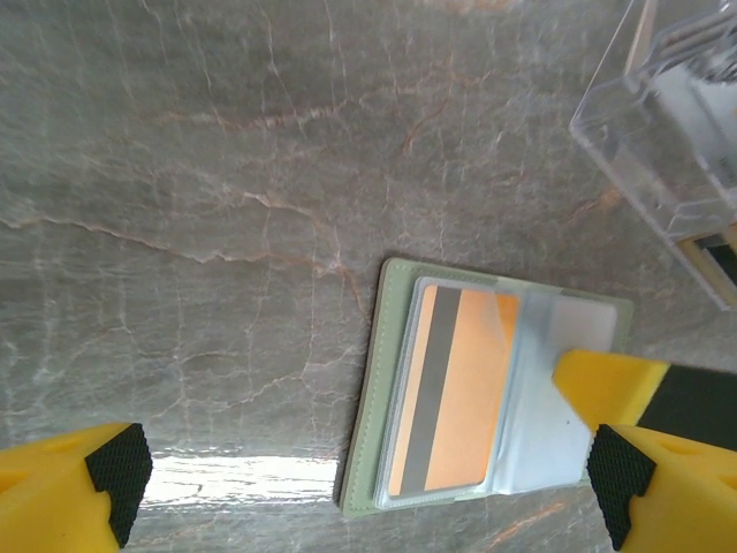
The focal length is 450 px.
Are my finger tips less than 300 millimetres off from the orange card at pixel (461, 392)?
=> Yes
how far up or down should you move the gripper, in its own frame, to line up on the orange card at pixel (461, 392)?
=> Down: 56 millimetres
